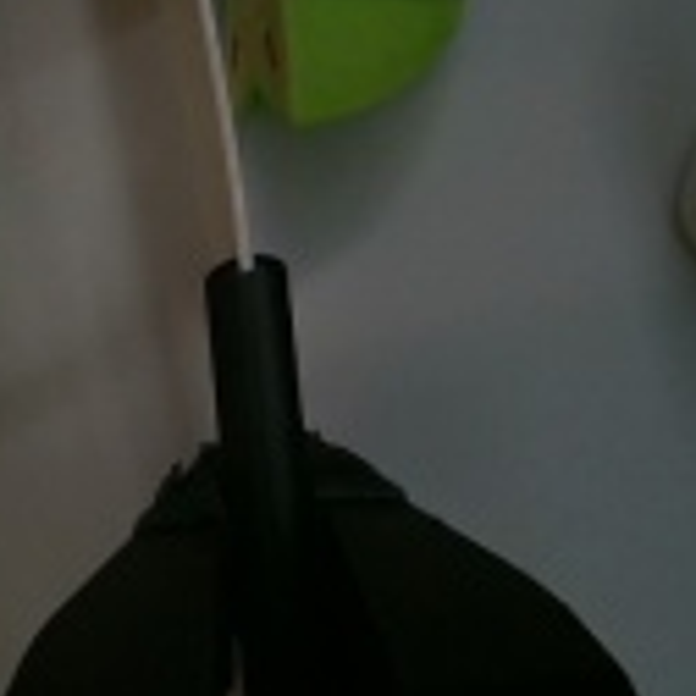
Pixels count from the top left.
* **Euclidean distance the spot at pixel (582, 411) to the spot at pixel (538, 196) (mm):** 34
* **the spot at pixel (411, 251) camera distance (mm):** 180
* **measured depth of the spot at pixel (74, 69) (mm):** 168
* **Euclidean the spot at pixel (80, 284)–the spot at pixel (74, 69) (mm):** 32
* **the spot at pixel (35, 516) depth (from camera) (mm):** 164
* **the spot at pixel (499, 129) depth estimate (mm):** 183
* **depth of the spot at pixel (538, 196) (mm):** 184
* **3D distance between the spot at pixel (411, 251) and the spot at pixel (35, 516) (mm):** 85
